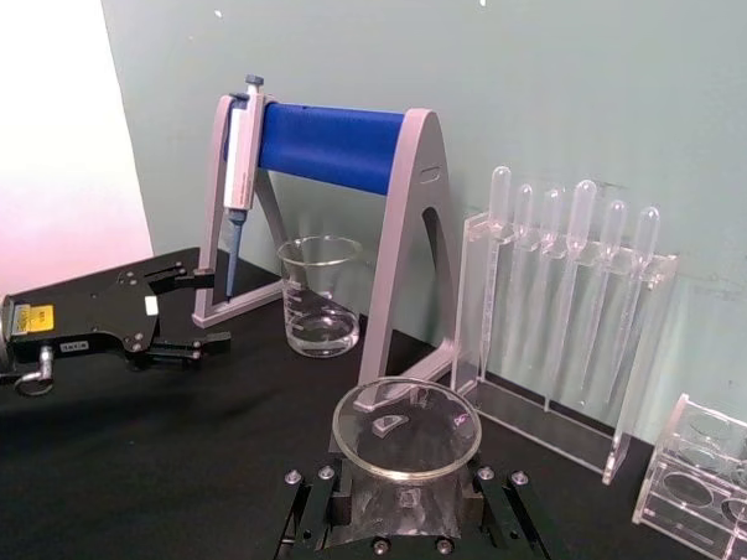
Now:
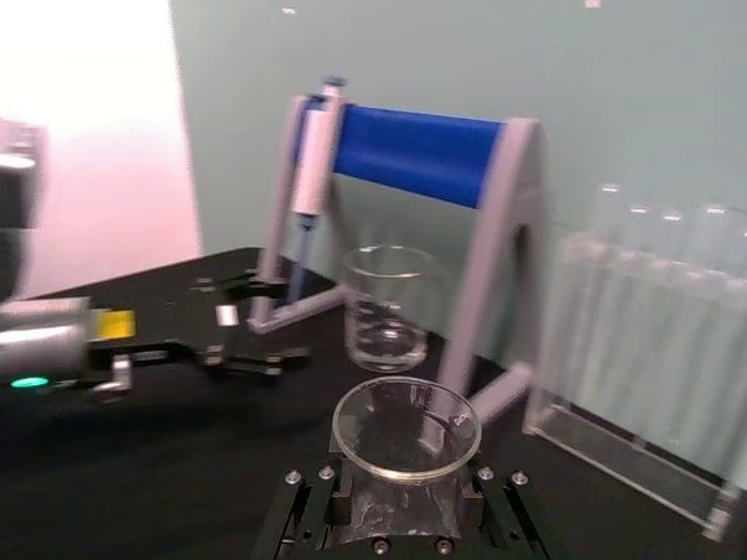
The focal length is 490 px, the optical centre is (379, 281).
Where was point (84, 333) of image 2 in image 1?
[5, 328]
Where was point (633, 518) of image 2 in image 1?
[539, 470]
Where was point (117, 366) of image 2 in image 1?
[43, 357]
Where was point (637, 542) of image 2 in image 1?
[540, 489]
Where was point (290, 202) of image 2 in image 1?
[222, 199]
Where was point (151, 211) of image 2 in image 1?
[96, 217]
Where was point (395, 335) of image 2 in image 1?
[333, 321]
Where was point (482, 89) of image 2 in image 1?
[396, 85]
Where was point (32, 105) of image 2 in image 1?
out of view
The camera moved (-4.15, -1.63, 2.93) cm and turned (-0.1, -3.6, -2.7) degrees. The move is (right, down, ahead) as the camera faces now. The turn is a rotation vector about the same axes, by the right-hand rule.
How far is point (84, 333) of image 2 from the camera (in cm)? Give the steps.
In image 1: (5, 328)
Lens distortion: small
With the camera's turn undone = (5, 328) rotated by (0.1, 3.6, 2.7) degrees = (50, 309)
Shift in x = 50 - 84 = -34 px
Pixels from centre = 50 - 379 = -329 px
Depth = (focal length * move right - pixels from centre * move ahead) / shift = (490 * (-4.15) - (-329) * 2.93) / (-34) = (-2033.5 - (-963.97)) / (-34) = -1069.53 / (-34) = 31.5 cm
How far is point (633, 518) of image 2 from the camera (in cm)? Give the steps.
In image 1: (539, 470)
Lens distortion: small
With the camera's turn undone = (539, 470) rotated by (0.1, 3.6, 2.7) degrees = (564, 481)
Shift in x = 564 - 633 = -69 px
Pixels from centre = 564 - 379 = 185 px
Depth = (focal length * move right - pixels from centre * move ahead) / shift = (490 * (-4.15) - 185 * 2.93) / (-69) = (-2033.5 - 542.05) / (-69) = -2575.55 / (-69) = 37.3 cm
